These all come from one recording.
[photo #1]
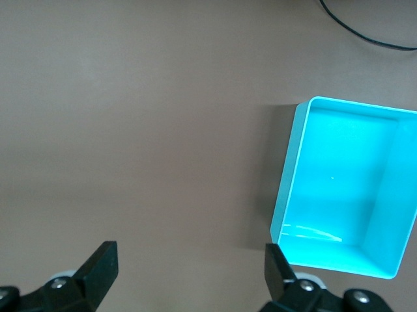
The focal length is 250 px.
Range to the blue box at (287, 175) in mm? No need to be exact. 499
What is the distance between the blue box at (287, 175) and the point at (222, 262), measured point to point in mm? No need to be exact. 273
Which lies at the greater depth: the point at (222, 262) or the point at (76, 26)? point at (222, 262)
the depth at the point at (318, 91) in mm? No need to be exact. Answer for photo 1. 525
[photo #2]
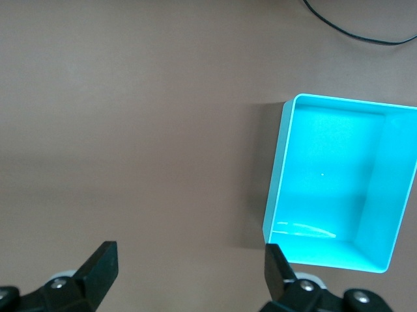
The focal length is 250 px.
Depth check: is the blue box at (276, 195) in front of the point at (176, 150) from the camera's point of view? Yes
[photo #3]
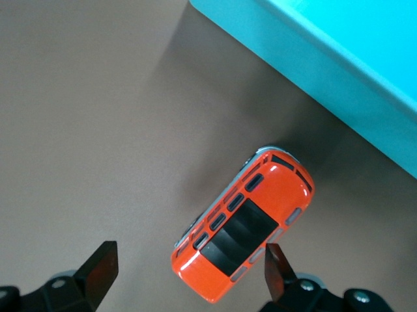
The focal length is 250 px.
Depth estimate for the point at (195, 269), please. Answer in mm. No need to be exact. 175
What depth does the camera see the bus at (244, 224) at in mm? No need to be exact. 169
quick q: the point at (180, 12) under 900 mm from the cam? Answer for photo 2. Yes
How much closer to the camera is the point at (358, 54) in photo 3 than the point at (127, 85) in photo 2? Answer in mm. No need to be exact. 326
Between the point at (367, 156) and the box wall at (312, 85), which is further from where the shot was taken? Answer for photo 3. point at (367, 156)
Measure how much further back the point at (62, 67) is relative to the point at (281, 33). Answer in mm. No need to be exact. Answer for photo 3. 91
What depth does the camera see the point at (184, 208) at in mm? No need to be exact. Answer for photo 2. 581
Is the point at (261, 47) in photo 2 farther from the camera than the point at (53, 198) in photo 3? Yes
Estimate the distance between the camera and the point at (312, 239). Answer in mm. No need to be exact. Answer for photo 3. 220
